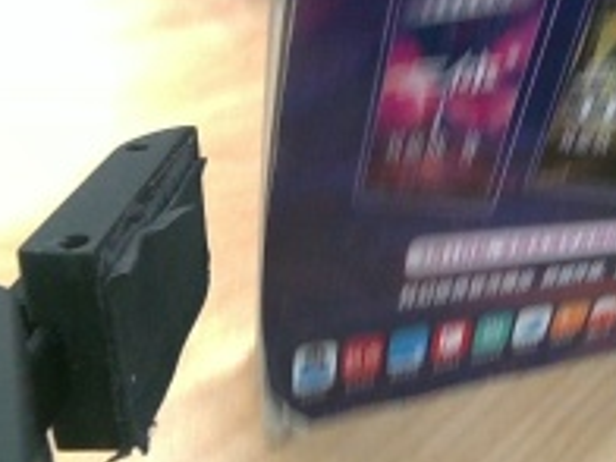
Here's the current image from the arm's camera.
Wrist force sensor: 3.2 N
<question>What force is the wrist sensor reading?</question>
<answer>The wrist force sensor reads 3.2 N.</answer>
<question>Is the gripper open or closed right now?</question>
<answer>Can't tell; only one finger is visible</answer>
<question>From where this photo was taken, how far away is the point near [586, 77]? Roughly is fine.</question>
<answer>0.15m.</answer>
<question>how far is it the spot at [435, 347] to the point near [586, 77]
Roughly is fine.</question>
<answer>0.09m.</answer>
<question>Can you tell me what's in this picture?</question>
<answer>A black gripper finger is on the left, beside a dark blue-purple printed item with colourful pictures and a row of small icons, over a pale wood-like surface.</answer>
<question>The spot at [457, 83] and the spot at [319, 359]: which of them is farther from the lens?</question>
<answer>The spot at [319, 359].</answer>
<question>From the spot at [532, 413], how far is the spot at [325, 287]? Roughly is fine.</question>
<answer>0.09m.</answer>
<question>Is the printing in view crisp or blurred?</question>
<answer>Blurred</answer>
